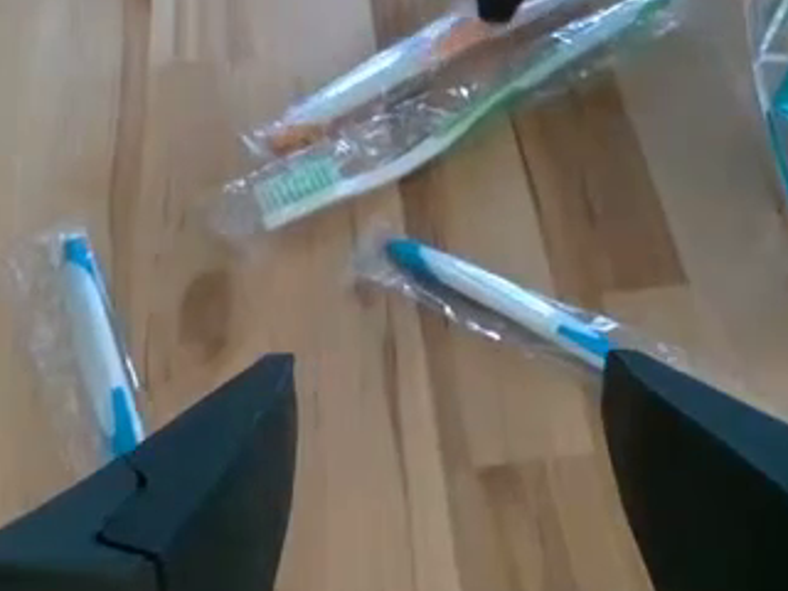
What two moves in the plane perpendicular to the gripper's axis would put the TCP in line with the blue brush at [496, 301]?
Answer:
Right: 23 mm, down: 47 mm.
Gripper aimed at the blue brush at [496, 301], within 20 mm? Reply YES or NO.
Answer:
NO.
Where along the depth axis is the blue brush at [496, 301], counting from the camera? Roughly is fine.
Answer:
Around 245 mm.
